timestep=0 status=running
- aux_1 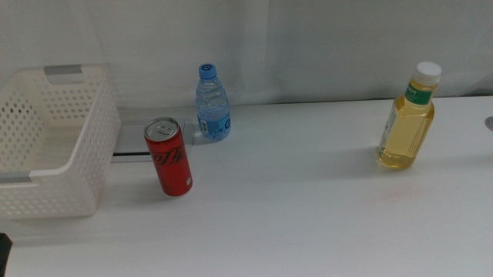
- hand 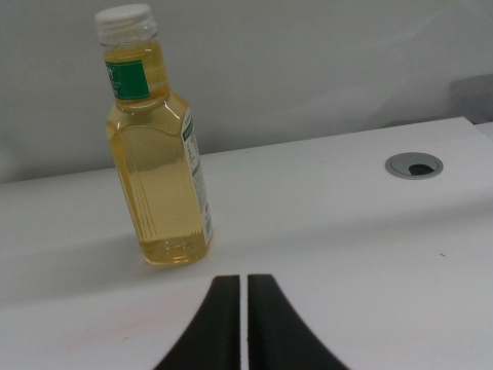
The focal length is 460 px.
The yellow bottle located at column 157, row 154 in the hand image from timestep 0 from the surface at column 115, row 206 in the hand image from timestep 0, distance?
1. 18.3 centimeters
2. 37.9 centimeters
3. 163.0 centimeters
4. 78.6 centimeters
1.

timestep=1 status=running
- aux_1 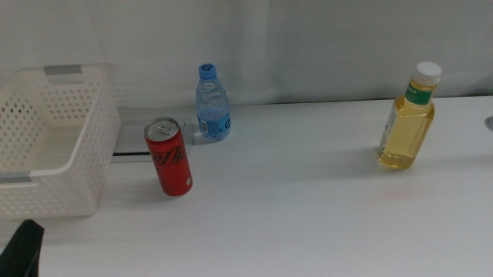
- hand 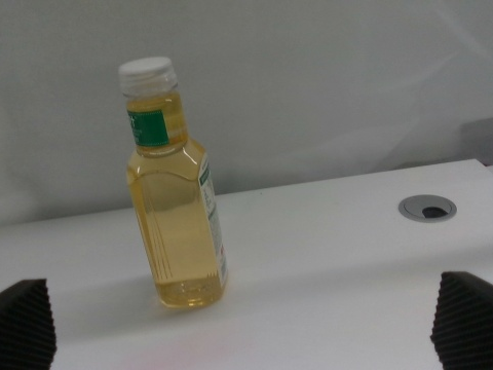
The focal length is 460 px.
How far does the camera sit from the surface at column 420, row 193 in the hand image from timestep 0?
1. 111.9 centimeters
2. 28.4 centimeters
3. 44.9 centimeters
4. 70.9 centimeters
3.

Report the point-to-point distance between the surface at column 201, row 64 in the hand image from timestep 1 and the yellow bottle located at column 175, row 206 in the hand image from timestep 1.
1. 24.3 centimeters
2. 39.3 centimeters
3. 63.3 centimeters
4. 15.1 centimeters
1.

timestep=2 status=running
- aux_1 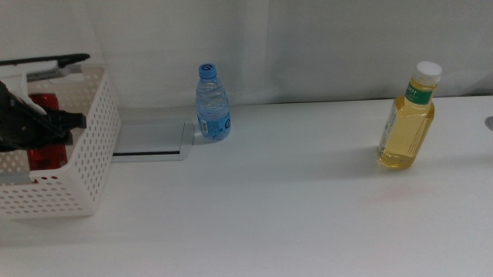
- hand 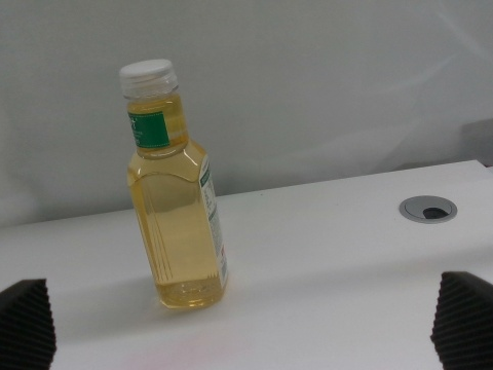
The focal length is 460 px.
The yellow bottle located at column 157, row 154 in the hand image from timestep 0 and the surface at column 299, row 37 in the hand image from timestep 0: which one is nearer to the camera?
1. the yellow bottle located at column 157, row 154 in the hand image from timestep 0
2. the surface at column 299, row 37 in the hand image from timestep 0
1.

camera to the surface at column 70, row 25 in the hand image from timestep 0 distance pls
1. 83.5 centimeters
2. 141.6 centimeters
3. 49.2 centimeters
3.

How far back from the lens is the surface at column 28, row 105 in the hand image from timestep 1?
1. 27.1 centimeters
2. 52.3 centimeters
2.

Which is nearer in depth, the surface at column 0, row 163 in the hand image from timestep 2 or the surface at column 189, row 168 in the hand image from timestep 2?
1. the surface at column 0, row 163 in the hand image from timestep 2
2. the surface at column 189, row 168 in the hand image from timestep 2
2.

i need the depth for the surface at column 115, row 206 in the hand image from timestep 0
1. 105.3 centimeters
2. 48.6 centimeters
2.

